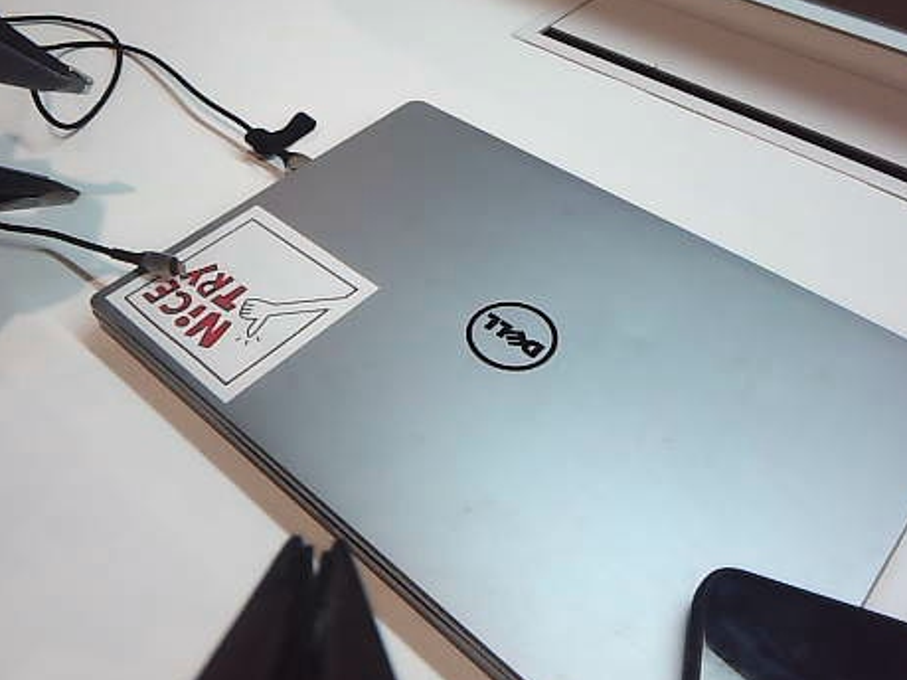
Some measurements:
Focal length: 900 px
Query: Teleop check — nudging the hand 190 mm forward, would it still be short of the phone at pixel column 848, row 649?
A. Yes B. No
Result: B
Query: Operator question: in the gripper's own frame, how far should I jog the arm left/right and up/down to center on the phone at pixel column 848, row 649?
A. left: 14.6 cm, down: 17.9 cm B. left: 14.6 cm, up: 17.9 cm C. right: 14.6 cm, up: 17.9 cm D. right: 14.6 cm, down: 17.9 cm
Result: D
